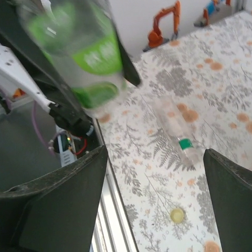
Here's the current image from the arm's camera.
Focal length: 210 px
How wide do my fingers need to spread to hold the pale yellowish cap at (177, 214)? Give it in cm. 3.3 centimetres.
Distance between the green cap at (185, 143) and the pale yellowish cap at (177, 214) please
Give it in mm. 158 millimetres.
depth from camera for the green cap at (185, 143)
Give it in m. 0.487 metres.
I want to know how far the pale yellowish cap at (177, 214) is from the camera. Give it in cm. 45.0 centimetres.
